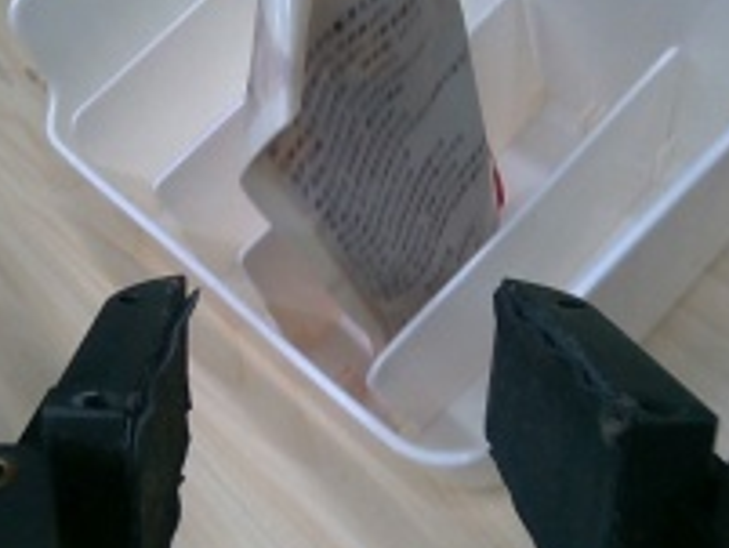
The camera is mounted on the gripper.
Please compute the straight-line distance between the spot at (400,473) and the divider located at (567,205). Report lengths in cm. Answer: 9.6 cm
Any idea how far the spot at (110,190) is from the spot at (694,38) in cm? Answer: 18.6 cm
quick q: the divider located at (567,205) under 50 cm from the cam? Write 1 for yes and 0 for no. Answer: 1
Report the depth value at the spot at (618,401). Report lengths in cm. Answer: 7.4 cm
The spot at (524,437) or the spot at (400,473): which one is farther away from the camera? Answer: The spot at (400,473)
